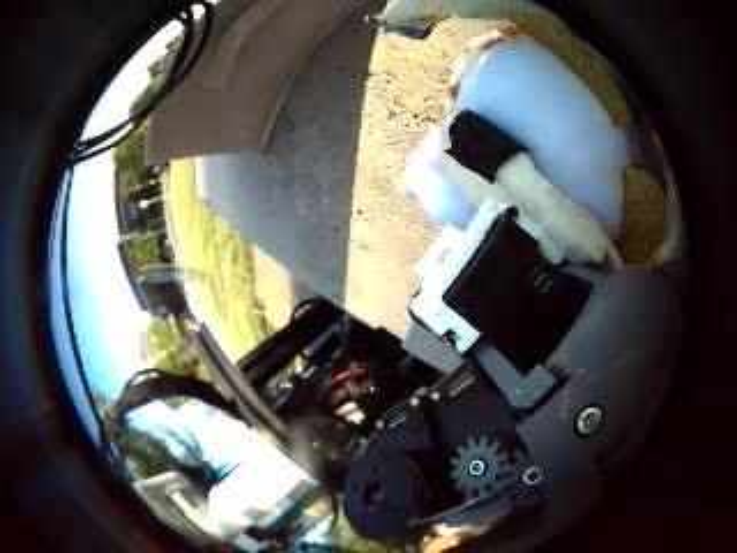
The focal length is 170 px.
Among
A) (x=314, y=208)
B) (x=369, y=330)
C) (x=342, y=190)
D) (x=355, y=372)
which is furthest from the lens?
(x=369, y=330)

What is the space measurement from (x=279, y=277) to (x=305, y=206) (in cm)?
130.1

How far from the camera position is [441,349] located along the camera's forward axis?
18.8cm

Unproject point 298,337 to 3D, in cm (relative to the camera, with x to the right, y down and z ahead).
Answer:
(-12.3, 11.6, 29.0)

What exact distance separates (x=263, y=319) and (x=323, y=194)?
2238mm

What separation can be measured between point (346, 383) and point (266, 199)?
1.349 ft

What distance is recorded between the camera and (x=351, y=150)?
0.470 ft

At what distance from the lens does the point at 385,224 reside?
16.0cm

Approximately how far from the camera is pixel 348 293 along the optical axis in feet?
0.744

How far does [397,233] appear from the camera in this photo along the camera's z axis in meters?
0.158

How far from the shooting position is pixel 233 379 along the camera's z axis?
22.4 cm

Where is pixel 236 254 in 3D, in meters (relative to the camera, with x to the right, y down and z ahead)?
(-1.462, -0.201, 1.666)

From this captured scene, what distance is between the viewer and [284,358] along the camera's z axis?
0.258 meters

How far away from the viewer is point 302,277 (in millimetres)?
269

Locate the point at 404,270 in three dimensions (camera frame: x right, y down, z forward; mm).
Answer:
(37, -2, 171)

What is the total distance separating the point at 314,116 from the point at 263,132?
0.084 m

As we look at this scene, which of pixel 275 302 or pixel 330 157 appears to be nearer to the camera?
pixel 330 157

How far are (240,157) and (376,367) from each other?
53.1 cm

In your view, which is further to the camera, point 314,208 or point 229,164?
point 229,164

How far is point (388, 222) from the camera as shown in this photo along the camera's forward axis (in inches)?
6.21

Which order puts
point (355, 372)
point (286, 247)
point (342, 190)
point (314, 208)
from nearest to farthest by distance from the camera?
1. point (342, 190)
2. point (314, 208)
3. point (286, 247)
4. point (355, 372)

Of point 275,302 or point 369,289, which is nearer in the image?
point 369,289

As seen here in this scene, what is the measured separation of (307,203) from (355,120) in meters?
0.108
